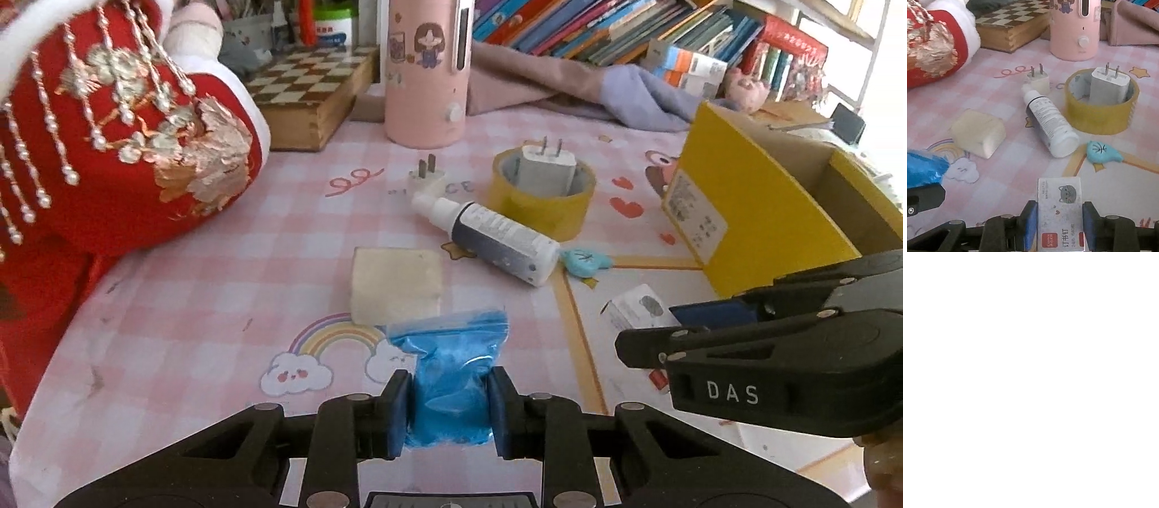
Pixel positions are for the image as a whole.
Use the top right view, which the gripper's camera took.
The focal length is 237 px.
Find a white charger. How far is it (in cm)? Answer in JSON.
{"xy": [1107, 84], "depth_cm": 25.9}
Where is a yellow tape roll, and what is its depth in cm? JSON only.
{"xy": [1102, 117], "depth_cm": 25.4}
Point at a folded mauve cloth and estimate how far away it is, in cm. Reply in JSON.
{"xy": [1154, 26], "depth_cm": 39.0}
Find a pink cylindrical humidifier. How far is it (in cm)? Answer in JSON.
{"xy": [1076, 8], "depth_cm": 30.7}
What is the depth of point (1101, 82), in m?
0.262
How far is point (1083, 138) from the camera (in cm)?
26.9
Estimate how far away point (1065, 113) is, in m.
0.298
